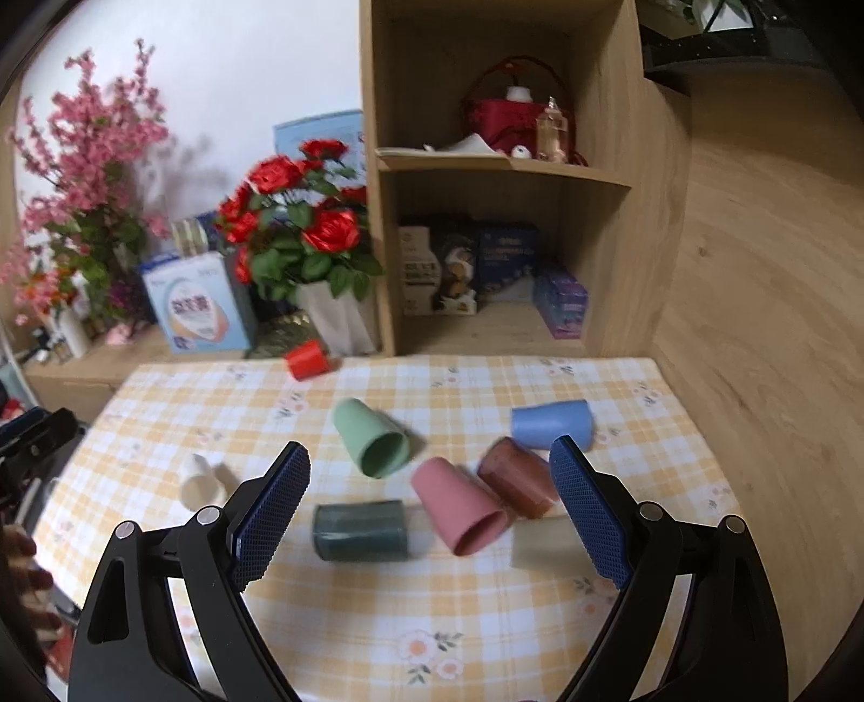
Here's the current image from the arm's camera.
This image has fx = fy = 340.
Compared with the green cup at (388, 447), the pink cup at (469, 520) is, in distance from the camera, closer.
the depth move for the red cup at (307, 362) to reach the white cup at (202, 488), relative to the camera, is closer
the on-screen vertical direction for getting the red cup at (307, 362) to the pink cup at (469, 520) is down
